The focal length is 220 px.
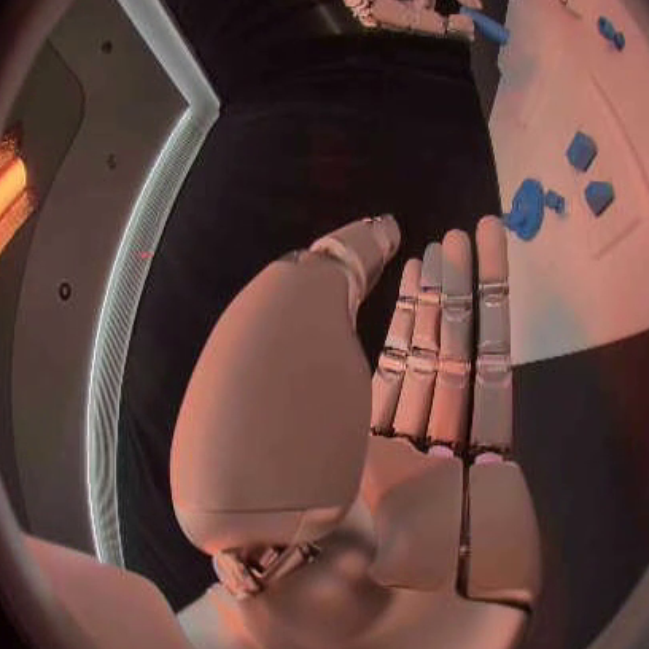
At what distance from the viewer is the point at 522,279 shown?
202 millimetres

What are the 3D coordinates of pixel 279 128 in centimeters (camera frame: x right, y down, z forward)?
(-28.1, -89.1, 103.0)

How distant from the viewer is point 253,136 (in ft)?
3.612

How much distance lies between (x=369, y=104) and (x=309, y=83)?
0.526m

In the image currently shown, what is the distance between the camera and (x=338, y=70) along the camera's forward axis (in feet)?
3.288

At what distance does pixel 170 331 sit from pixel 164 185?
0.945 m

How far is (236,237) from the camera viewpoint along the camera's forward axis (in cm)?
93.4

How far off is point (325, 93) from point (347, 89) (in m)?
0.138

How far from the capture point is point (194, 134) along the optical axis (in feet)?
4.427

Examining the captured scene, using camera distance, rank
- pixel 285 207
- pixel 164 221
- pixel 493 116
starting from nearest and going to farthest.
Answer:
pixel 493 116, pixel 285 207, pixel 164 221

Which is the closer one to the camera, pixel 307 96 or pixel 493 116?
pixel 493 116

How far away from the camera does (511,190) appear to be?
0.225 m

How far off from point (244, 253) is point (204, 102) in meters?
1.567

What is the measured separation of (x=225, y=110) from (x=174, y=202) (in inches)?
31.03

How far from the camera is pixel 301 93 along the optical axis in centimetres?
105.6

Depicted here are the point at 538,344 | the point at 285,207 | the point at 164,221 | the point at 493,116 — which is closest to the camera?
the point at 538,344

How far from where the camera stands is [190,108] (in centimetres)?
128.2

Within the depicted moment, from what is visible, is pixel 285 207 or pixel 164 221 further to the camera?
pixel 164 221

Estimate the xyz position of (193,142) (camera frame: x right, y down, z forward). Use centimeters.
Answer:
(-110.4, -115.4, 134.6)

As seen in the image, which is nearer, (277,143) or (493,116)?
(493,116)

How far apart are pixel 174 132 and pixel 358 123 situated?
1.490 m

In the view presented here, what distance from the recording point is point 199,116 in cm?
135.7

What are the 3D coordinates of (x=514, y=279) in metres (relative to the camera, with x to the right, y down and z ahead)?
(0.268, -0.049, 0.229)
